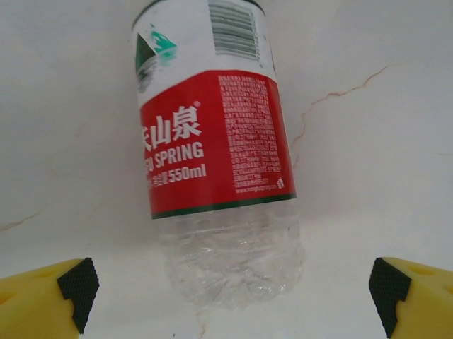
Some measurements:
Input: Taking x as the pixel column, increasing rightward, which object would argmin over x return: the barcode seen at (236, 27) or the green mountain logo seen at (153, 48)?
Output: the green mountain logo
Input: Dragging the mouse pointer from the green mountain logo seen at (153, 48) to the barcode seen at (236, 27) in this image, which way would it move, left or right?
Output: right
